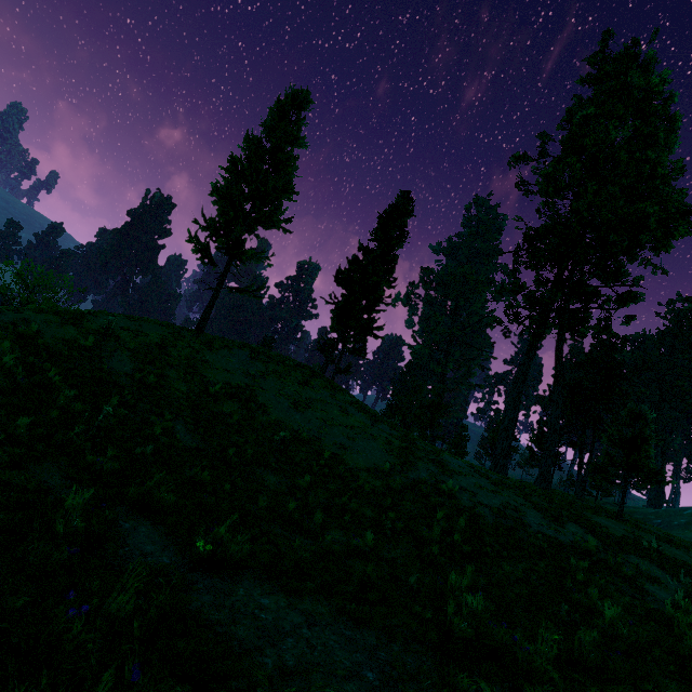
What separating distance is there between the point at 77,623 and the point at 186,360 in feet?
42.3

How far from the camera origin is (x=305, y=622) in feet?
11.6

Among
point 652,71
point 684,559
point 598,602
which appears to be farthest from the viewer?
point 652,71

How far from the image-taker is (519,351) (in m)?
79.8

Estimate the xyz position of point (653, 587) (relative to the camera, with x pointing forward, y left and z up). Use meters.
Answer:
(9.56, -8.50, -6.68)

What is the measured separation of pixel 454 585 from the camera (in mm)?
5211

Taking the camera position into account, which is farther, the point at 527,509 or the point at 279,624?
the point at 527,509

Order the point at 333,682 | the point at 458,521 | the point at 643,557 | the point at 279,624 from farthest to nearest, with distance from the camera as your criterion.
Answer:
the point at 643,557
the point at 458,521
the point at 279,624
the point at 333,682

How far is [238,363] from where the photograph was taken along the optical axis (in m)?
16.3

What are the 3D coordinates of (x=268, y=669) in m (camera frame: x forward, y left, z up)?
(2.75, 0.61, -2.57)

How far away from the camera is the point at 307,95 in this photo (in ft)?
70.3

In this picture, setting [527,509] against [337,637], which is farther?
[527,509]

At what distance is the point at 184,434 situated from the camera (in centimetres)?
1045

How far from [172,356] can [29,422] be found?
8811 mm

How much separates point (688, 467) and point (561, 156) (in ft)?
243

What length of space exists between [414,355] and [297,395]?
46453 millimetres

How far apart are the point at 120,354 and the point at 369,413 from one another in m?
12.8

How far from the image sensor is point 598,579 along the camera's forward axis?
27.4 feet

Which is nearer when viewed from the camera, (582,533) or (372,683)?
(372,683)

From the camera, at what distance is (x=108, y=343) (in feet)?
41.7

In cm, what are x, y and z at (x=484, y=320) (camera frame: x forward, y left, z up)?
(7056, -2834, 518)

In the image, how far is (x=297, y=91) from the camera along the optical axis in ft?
70.5

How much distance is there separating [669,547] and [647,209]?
22081 mm
